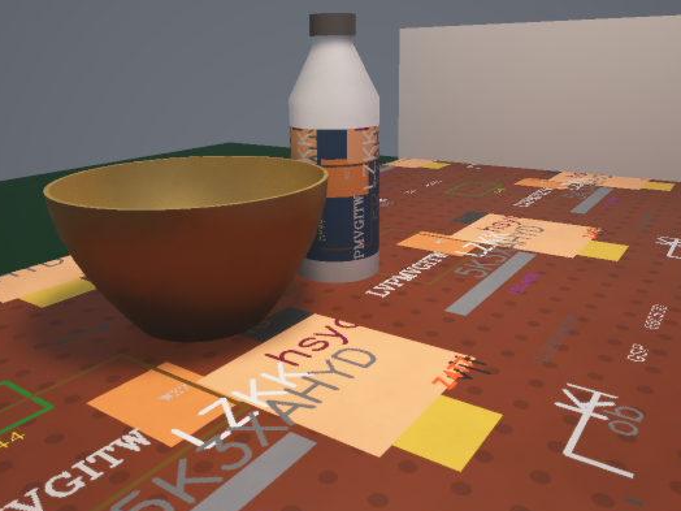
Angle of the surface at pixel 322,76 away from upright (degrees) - 27°
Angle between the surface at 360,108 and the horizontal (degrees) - 90°
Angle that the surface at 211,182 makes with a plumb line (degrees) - 13°
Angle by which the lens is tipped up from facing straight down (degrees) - 72°
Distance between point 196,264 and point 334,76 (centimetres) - 16.1 centimeters
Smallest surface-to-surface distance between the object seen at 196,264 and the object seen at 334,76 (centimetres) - 0.5 centimeters
